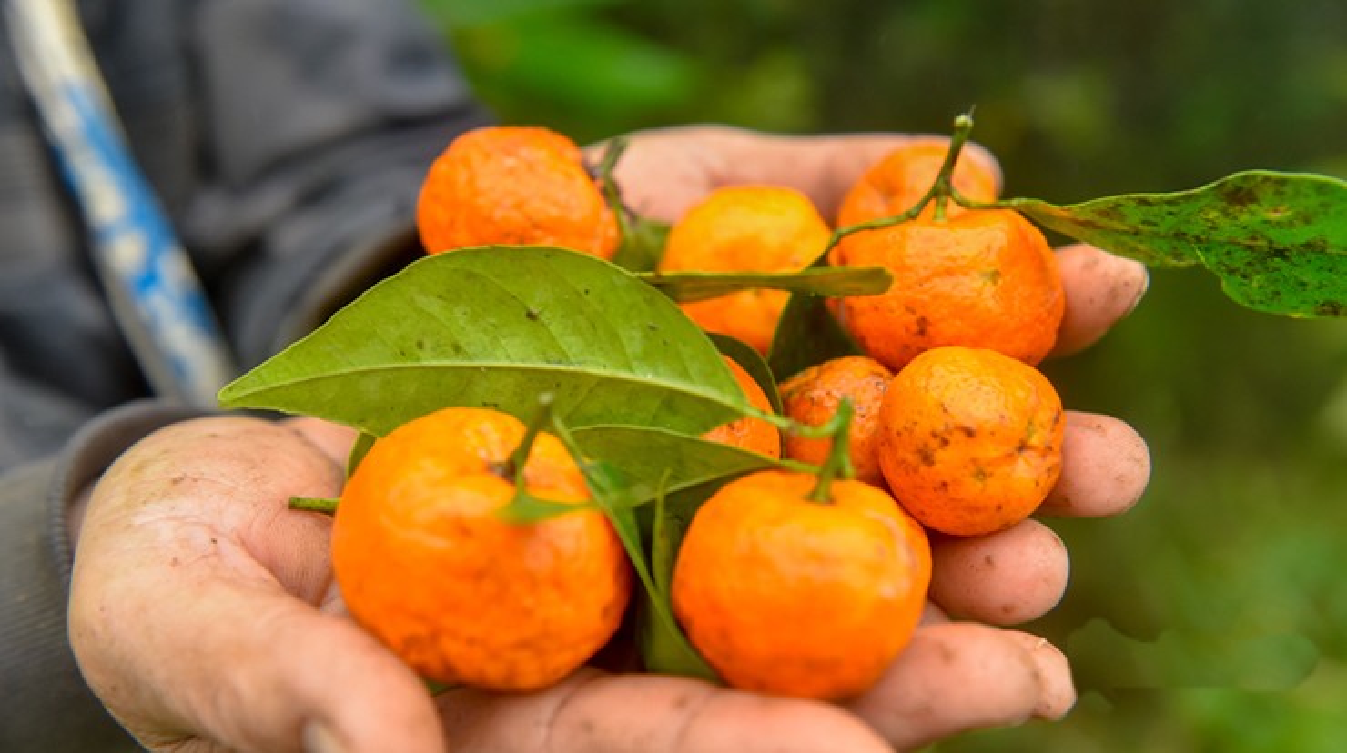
Tip to tip, the green leaf @ <501, 348> measures about 77 millimeters.
To grasp the ripe orange fruit @ <477, 557>, the gripper must open about 43 millimeters.
The breadth of the green leaf @ <501, 348> is about 26 millimeters.
Looking at the fruit stem @ <931, 193> and the ripe orange fruit @ <477, 557>, what sits nearer the lens is the ripe orange fruit.
